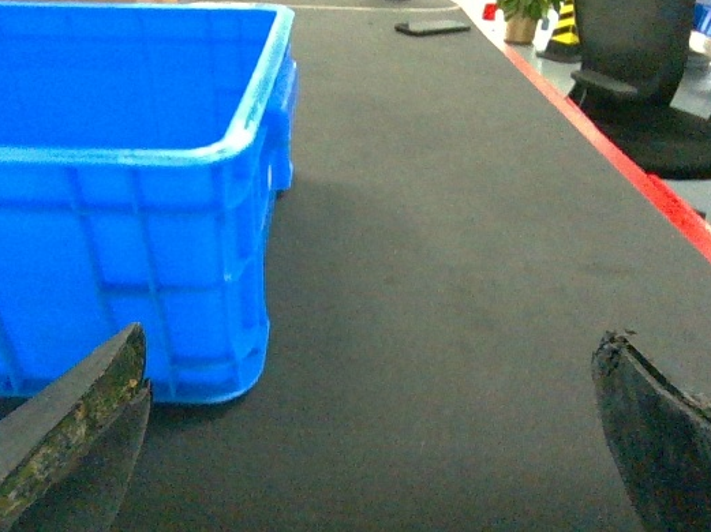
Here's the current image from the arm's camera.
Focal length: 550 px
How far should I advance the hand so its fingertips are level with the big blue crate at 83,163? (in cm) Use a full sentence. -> Projected onto the approach axis, the distance from the fingertips to the big blue crate at 83,163 comes to 13.6 centimeters.
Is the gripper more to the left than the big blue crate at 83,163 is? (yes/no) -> no
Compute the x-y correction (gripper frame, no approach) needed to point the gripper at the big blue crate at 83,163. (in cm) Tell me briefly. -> Move 11.4 centimeters to the left and 2.8 centimeters down.
